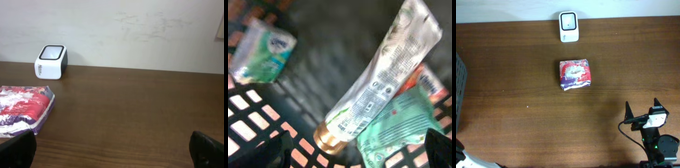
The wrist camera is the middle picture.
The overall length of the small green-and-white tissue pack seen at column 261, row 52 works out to 79mm.
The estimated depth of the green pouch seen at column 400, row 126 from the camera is 173mm.
